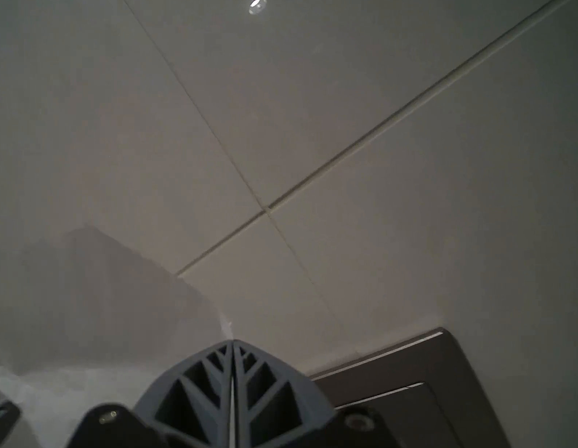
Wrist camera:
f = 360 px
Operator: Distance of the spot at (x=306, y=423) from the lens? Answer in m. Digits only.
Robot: 0.074
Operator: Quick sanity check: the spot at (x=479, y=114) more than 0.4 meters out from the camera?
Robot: No.
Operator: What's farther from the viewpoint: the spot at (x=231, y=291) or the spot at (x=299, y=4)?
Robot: spot at (x=231, y=291)
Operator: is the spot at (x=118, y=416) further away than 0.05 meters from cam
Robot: Yes.
